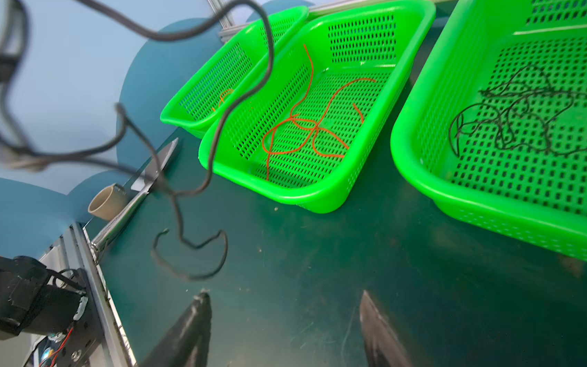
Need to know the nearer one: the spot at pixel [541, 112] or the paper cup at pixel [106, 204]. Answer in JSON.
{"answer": "spot at pixel [541, 112]"}
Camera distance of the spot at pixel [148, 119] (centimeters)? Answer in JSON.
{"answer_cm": 68.5}
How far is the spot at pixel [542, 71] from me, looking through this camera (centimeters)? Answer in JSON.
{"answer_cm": 31.1}
